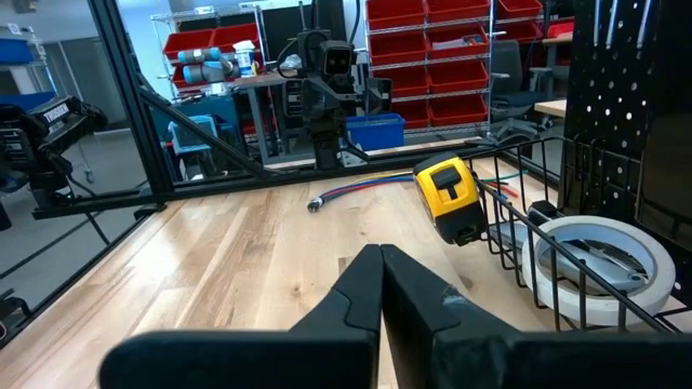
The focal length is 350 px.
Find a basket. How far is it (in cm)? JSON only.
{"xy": [455, 76], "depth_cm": 312.4}
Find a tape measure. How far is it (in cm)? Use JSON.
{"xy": [446, 184], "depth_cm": 33.1}
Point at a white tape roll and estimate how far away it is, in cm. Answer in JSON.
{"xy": [603, 230], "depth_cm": 29.4}
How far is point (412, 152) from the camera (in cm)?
76.5
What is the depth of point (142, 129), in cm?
67.9
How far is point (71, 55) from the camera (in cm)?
372.0
